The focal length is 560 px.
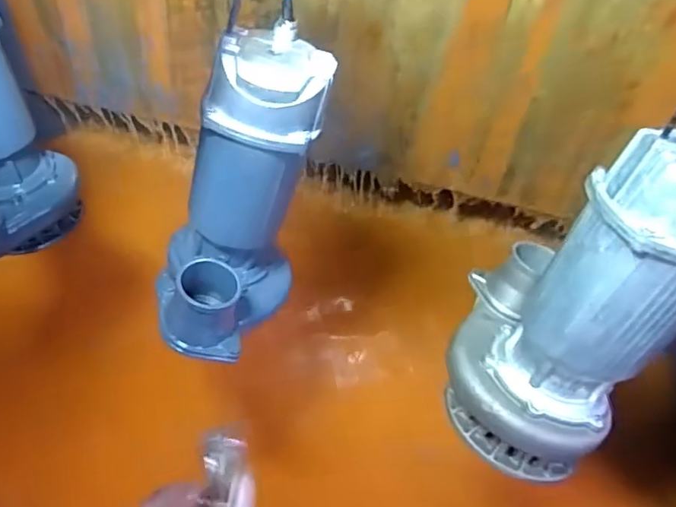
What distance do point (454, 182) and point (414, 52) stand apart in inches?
14.19

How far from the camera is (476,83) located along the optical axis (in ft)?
4.244

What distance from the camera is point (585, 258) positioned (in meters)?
0.581

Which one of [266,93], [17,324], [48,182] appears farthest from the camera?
[17,324]

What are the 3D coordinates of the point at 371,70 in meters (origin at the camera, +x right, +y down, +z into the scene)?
(0.067, -0.422, 1.307)

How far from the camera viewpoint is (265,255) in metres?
0.737

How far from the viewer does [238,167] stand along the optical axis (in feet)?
1.971

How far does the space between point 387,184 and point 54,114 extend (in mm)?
1133

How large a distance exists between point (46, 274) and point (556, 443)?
1427 mm

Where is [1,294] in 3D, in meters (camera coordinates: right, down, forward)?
(-0.994, 0.122, 1.513)

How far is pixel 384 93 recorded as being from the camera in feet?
4.379

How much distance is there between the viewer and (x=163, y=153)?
6.027 ft

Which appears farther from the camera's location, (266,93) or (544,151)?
(544,151)

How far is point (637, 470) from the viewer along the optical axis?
3.935 ft

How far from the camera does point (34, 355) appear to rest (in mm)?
1491

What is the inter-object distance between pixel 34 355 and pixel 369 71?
1.189 m

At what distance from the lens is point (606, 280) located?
56.7 centimetres

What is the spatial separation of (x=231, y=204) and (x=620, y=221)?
376 mm

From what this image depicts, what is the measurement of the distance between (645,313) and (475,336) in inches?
7.87

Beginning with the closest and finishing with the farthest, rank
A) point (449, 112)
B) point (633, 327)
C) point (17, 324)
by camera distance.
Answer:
point (633, 327)
point (449, 112)
point (17, 324)

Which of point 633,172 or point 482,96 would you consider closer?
point 633,172

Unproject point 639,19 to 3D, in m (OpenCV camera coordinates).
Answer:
(0.546, -0.441, 1.157)

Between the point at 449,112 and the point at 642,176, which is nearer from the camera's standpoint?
the point at 642,176
